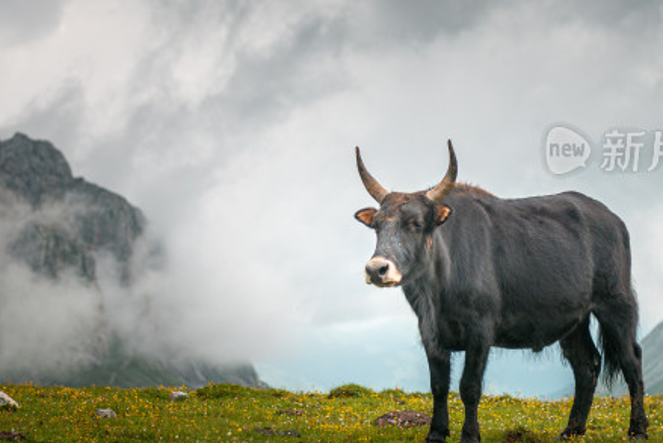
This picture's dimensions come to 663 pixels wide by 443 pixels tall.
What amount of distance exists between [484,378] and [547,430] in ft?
15.1

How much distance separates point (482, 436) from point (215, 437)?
246 inches

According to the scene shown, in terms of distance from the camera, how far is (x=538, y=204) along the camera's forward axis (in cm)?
2057

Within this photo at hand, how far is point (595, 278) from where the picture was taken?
2037 cm

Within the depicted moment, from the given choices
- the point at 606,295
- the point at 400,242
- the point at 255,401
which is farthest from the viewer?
the point at 255,401

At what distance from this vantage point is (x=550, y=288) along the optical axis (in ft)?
62.6

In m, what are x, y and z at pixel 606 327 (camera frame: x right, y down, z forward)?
(6.67, 2.54, 20.75)

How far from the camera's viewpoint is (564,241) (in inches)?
778

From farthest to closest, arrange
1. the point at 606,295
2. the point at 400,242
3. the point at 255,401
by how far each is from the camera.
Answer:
1. the point at 255,401
2. the point at 606,295
3. the point at 400,242

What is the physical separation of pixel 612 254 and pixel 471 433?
6.01 m

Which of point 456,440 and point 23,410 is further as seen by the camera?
point 23,410

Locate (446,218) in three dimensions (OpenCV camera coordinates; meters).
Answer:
(2.42, -0.08, 17.59)

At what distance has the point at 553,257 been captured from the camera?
19345 millimetres

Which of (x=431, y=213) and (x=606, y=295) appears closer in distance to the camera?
(x=431, y=213)

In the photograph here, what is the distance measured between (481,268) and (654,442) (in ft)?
20.1

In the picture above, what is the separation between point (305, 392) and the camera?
3089 cm

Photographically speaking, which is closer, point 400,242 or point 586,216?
point 400,242

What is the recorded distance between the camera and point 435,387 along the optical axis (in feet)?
58.2

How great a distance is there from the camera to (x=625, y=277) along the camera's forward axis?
69.4 ft

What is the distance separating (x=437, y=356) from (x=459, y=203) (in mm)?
3511

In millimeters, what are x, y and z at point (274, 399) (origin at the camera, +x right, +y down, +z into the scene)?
(-1928, 5874, 27630)

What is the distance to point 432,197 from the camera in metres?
17.7

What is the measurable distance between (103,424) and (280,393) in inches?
343
